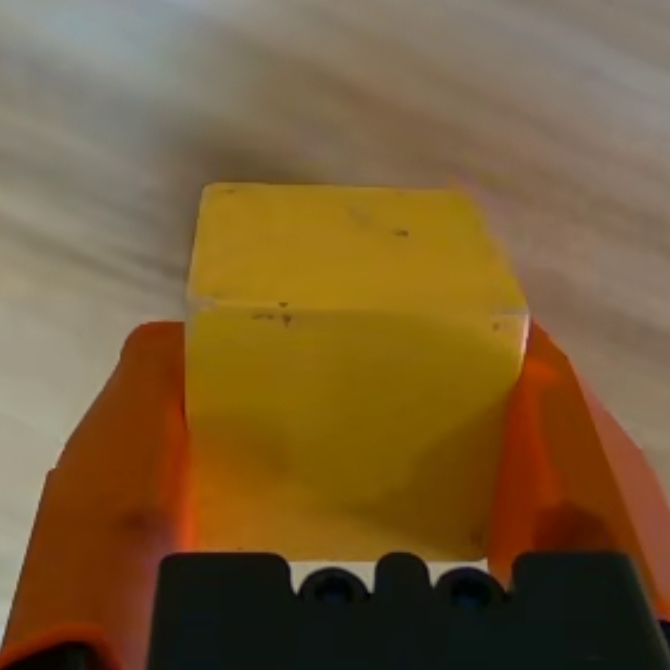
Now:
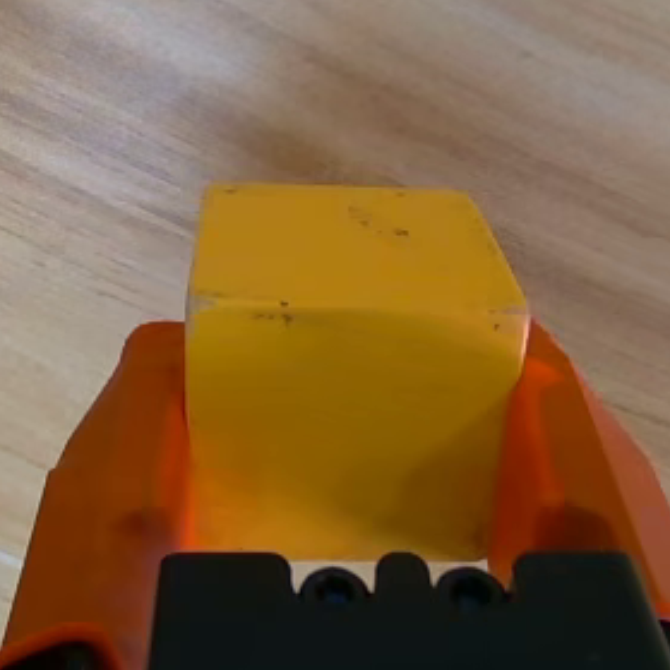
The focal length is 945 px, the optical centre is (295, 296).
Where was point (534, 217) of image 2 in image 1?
[591, 261]
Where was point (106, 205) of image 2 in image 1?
[80, 253]
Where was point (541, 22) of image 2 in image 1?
[610, 35]
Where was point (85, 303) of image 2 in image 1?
[62, 359]
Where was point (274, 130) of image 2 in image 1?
[277, 167]
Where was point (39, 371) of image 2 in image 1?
[16, 428]
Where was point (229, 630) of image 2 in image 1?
on the gripper
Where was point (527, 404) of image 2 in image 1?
on the gripper
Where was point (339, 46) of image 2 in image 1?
[356, 68]
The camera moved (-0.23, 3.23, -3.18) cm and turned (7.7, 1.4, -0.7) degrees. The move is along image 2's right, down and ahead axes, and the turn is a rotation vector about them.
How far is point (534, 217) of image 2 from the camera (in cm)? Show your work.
In image 1: (591, 261)
Lens distortion: small
Corrected for the turn = (591, 261) rotated by (-7.7, -1.4, 0.7) degrees = (567, 392)
Parallax in y = 392 - 217 = 175 px
Pixels from centre = 392 - 296 = 96 px
Depth = (focal length * move down - pixels from centre * move ahead) / parallax = (945 * 3.23 - 96 * (-3.18)) / 175 = (3052.35 - (-305.28)) / 175 = 3357.63 / 175 = 19.2 cm
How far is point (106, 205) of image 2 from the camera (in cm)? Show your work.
In image 1: (80, 253)
Lens distortion: small
Corrected for the turn = (80, 253) rotated by (-7.7, -1.4, 0.7) degrees = (55, 378)
Parallax in y = 378 - 205 = 173 px
Pixels from centre = 378 - 296 = 82 px
Depth = (focal length * move down - pixels from centre * move ahead) / parallax = (945 * 3.23 - 82 * (-3.18)) / 173 = (3052.35 - (-260.76)) / 173 = 3313.11 / 173 = 19.2 cm
